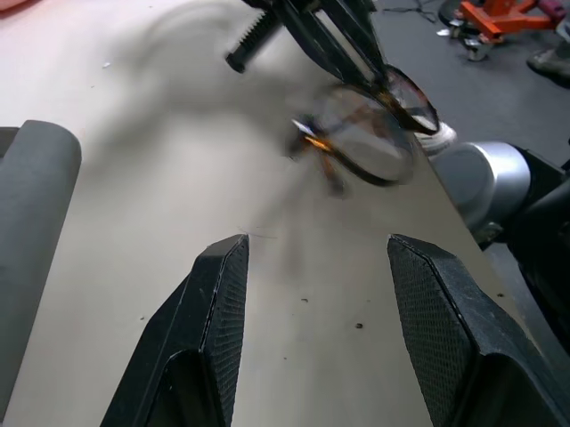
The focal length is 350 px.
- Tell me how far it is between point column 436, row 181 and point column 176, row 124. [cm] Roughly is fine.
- 14 centimeters
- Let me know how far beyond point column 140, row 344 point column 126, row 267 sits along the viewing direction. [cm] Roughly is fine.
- 9 centimeters
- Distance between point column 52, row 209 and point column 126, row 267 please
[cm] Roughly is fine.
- 5 centimeters
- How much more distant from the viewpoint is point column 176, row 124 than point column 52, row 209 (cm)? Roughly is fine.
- 5 centimeters
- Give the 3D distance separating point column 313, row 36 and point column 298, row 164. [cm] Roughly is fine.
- 6 centimeters
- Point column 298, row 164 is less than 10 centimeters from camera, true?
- Nope
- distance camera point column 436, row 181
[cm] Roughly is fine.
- 16 centimeters
